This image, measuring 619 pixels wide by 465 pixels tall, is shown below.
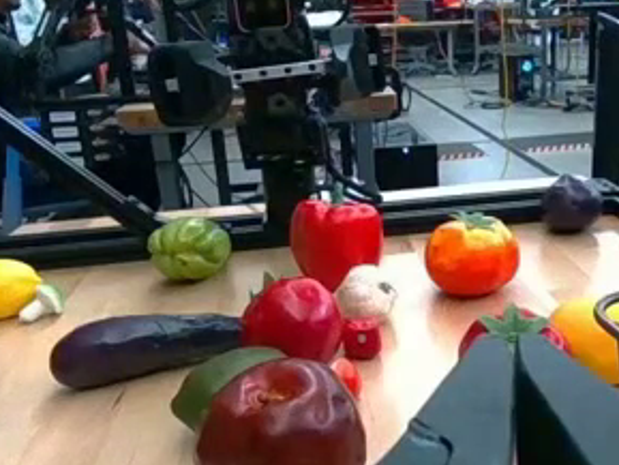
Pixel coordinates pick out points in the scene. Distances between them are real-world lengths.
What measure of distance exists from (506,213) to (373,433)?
0.432m

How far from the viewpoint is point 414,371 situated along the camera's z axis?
0.478 m

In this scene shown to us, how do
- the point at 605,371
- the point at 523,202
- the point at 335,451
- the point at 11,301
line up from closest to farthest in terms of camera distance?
1. the point at 335,451
2. the point at 605,371
3. the point at 11,301
4. the point at 523,202

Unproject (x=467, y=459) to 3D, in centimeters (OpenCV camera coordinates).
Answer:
(1.5, 2.2, 6.6)

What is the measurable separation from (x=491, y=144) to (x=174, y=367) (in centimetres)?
367.9

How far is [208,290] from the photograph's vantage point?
67.4 centimetres

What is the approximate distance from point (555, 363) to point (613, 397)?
0.043 ft

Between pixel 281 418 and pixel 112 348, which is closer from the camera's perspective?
pixel 281 418

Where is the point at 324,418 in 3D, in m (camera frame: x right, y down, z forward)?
(0.008, 0.081, 0.305)

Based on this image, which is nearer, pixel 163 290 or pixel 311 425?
pixel 311 425

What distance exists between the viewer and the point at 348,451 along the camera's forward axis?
1.003 feet

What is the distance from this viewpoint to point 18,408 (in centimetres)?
50.2

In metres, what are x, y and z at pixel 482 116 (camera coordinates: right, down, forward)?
(1.146, -0.760, 4.516)

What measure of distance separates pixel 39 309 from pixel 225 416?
391mm

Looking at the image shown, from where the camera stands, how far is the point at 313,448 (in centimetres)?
29.8

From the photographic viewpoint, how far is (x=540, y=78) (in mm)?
4807

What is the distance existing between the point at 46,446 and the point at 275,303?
0.526 ft

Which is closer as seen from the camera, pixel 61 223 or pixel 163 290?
pixel 163 290

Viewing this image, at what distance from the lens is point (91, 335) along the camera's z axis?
0.512 meters

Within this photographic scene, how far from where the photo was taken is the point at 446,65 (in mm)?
4898

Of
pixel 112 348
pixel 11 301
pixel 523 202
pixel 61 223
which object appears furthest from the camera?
pixel 61 223

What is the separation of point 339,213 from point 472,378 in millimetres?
524

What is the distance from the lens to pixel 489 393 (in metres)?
0.081
